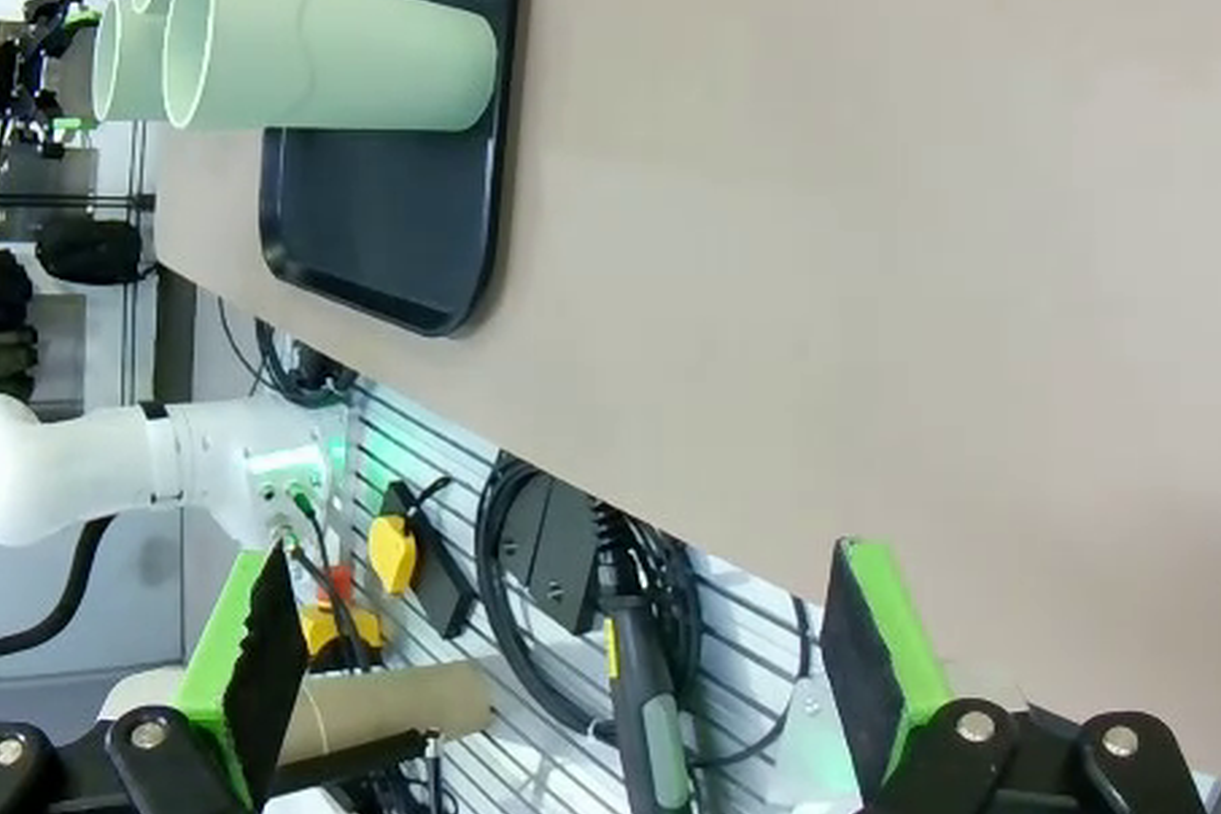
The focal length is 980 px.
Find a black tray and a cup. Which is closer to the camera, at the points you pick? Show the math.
Black tray: pixel (376, 219), depth: about 62.0 cm
Cup: pixel (273, 44), depth: about 42.2 cm
Depths: 42.2 < 62.0
Answer: cup
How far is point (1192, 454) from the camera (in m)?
0.23
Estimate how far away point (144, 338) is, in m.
4.27
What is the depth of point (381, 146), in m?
0.61
